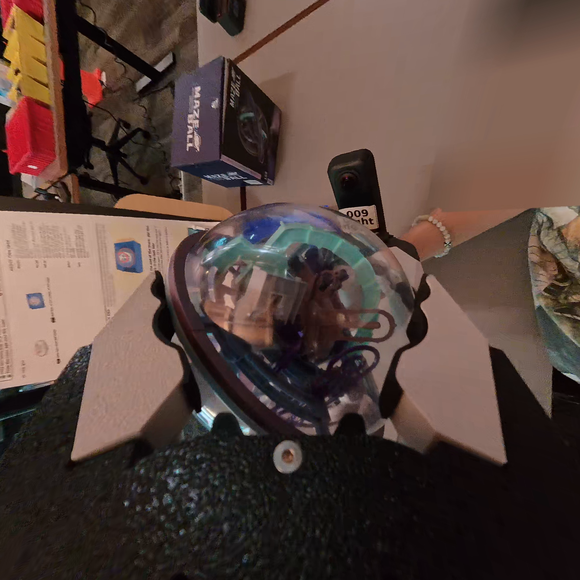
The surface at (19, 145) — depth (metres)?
~1.339 metres.
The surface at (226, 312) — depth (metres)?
~0.107 metres.
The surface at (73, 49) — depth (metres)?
~1.363 metres.
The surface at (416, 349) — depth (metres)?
~0.079 metres.
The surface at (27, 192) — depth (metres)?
~1.641 metres.
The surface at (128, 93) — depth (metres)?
~2.308 metres.
